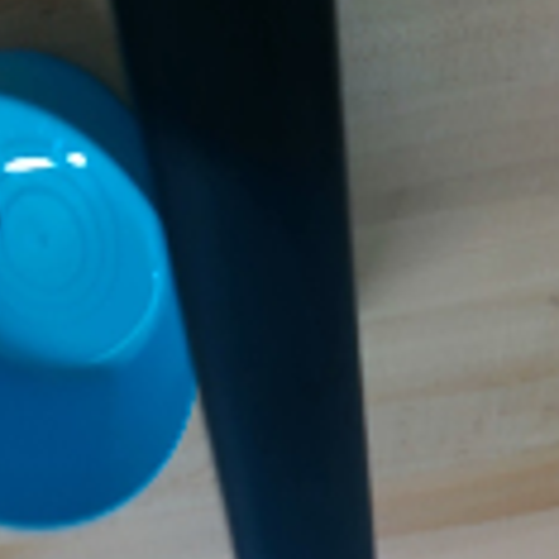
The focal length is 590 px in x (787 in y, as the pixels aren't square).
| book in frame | NO |
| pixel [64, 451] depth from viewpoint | 218 mm |
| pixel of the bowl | [64, 284] |
